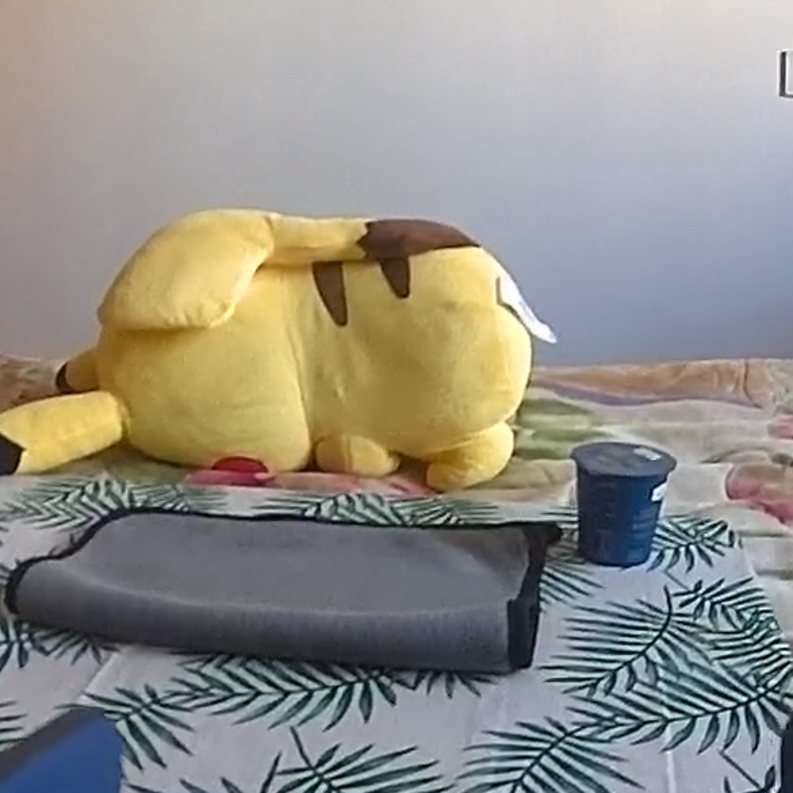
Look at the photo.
> Which side should I shove the dark blue cup from, left or right, so it slides out of the frame across the more distant side edge?
right
> Is the claim 'the dark blue cup is not on the right side of the photo' correct?
no
